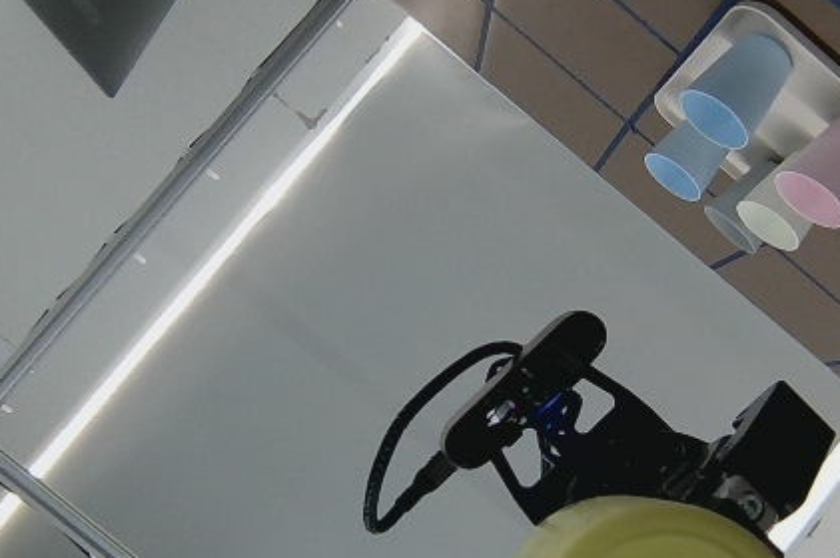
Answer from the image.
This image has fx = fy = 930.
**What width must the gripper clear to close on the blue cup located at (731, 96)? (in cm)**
6.5 cm.

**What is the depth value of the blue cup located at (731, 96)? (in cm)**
82.6 cm.

